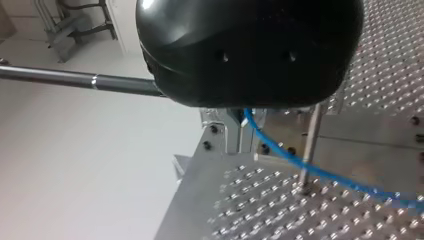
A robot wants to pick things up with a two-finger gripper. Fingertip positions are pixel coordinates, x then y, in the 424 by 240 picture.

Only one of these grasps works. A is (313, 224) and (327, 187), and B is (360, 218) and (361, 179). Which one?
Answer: B

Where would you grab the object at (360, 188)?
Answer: [[360, 179], [362, 219]]

